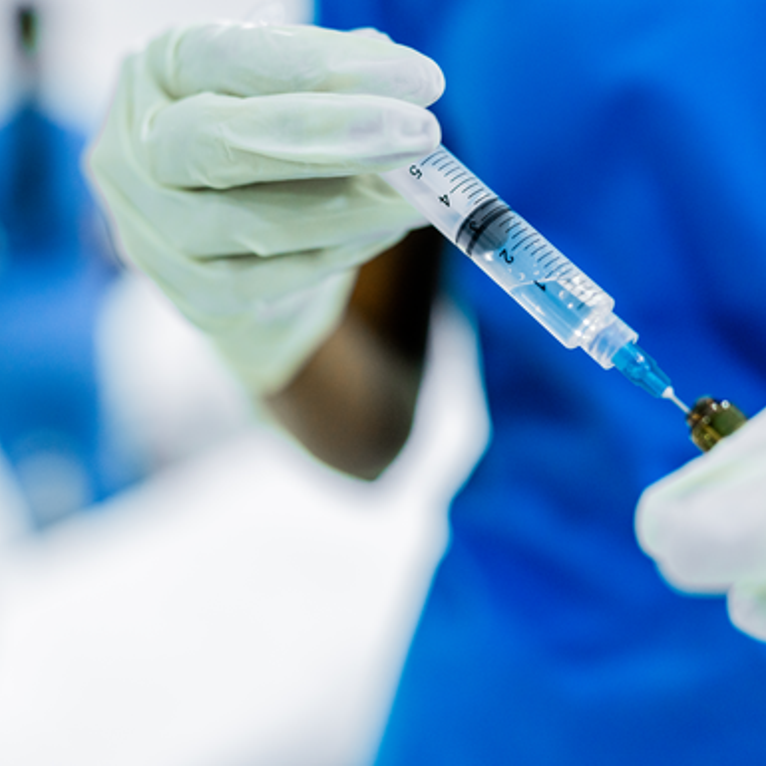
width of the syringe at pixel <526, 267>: 1.4cm
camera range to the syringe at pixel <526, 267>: 22.4cm
